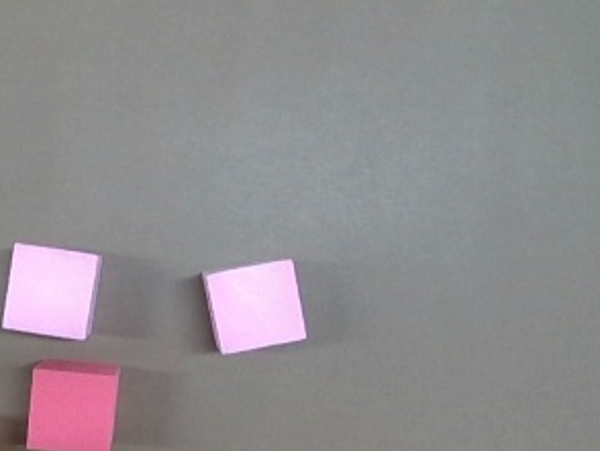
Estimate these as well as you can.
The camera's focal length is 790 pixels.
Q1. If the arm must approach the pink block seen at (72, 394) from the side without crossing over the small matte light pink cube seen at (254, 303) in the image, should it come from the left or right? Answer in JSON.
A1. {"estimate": "left"}

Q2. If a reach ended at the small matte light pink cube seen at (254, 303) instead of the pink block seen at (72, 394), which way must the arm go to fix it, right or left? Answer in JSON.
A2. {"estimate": "left"}

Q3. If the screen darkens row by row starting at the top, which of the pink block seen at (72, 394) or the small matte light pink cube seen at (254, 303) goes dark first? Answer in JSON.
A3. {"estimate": "the small matte light pink cube"}

